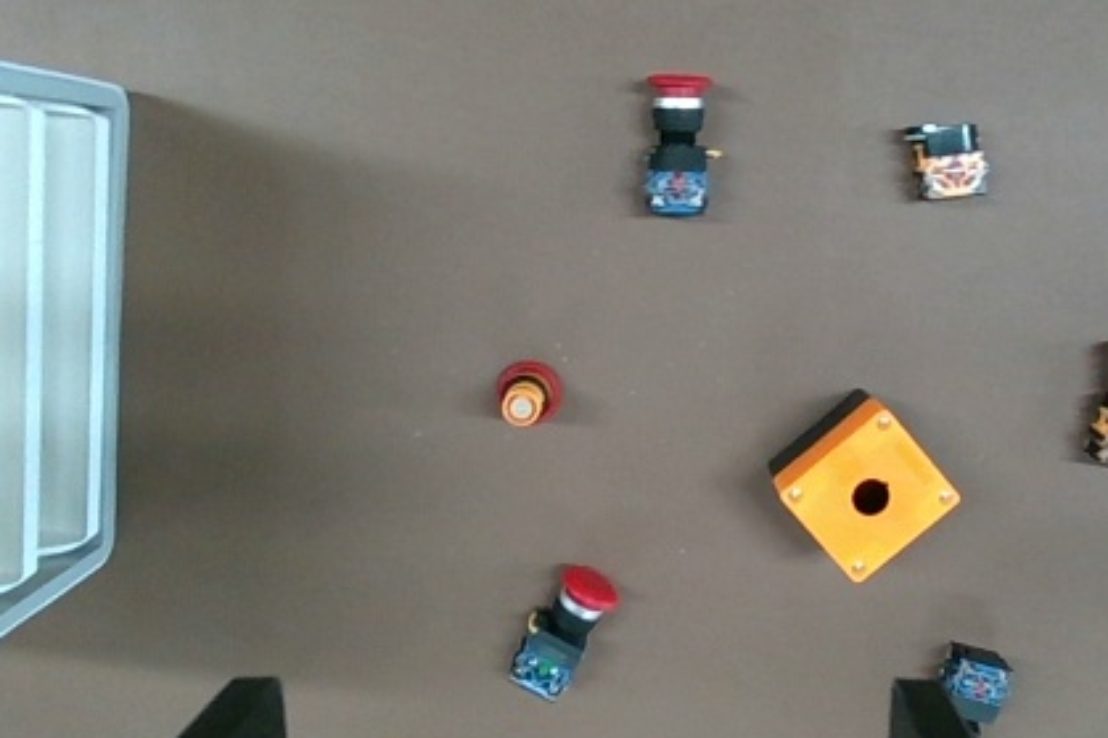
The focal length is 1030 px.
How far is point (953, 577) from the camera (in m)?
0.655
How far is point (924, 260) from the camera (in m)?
0.619
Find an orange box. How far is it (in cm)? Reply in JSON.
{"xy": [858, 477], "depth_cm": 57.6}
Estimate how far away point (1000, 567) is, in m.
0.655
